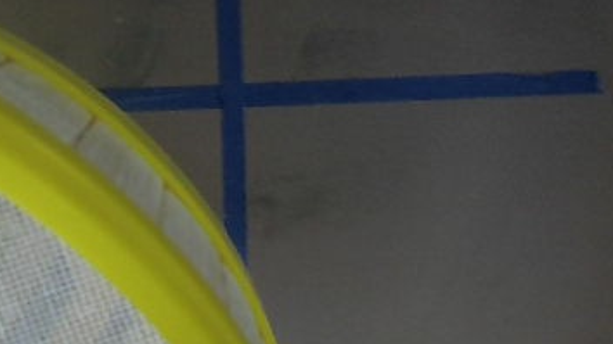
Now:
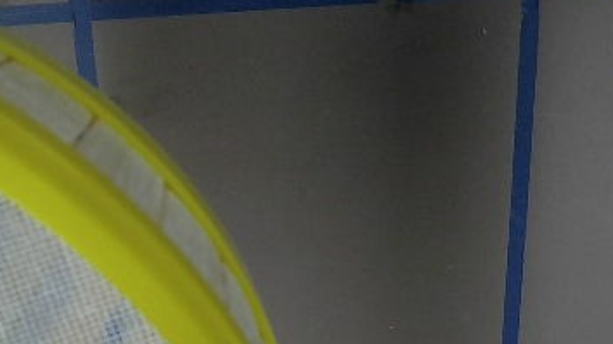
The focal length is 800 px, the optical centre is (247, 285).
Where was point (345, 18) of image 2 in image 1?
[559, 110]
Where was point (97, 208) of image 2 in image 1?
moved
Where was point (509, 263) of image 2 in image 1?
out of view
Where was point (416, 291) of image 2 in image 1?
out of view
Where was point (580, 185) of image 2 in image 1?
out of view
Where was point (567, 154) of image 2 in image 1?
out of view
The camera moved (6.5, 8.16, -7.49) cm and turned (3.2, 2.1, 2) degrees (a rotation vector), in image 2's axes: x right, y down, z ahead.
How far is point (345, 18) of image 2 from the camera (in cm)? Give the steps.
In image 1: (559, 110)
Lens distortion: small
Without the rotation = (559, 110) rotated by (-3.2, -2.1, -2) degrees = (517, 148)
Parallax in x = 517 - 345 = 172 px
Pixels from centre = 517 - 247 = 270 px
Depth = (focal length × move right - pixels from centre × move ahead) / parallax = (800 × 6.5 - 270 × (-7.49)) / 172 = (5200 - (-2022.3)) / 172 = 7222.3 / 172 = 42.0 cm
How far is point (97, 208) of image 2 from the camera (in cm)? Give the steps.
In image 1: it moved, so can't triangulate
Depth by eye ≈ 11.1 cm
